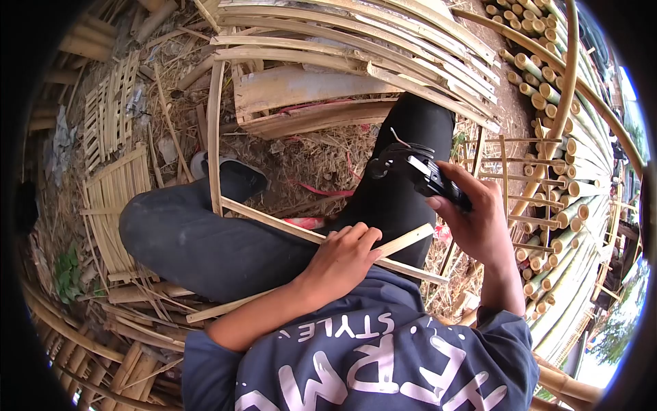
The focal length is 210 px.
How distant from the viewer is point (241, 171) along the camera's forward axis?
585 millimetres

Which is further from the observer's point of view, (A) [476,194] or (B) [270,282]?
(B) [270,282]

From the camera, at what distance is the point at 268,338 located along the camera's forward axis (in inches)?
9.38

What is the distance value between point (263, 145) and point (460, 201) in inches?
26.27

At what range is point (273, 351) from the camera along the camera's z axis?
0.21m

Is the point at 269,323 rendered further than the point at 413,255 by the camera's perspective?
No

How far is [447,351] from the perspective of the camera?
0.17 meters

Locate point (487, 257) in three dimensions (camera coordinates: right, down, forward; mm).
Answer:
(171, 50, 185)

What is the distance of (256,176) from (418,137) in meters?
0.49

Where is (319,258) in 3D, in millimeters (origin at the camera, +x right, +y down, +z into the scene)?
(-21, 66, 296)

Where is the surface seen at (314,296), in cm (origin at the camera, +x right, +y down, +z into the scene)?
(-2.7, 11.4, 26.9)

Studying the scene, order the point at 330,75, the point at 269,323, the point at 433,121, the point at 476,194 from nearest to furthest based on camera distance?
1. the point at 476,194
2. the point at 269,323
3. the point at 433,121
4. the point at 330,75

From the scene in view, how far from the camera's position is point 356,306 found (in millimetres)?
295

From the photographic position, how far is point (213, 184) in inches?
14.26

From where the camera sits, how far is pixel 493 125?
29.3 centimetres

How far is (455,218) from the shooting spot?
0.636 feet

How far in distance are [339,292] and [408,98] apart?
0.34 metres

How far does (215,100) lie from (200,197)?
0.21 m

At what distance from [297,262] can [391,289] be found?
0.610 feet

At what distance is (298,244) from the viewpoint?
0.42 metres

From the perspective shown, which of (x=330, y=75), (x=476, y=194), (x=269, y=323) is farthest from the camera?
(x=330, y=75)

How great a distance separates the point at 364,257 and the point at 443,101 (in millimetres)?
288

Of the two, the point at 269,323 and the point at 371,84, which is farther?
the point at 371,84
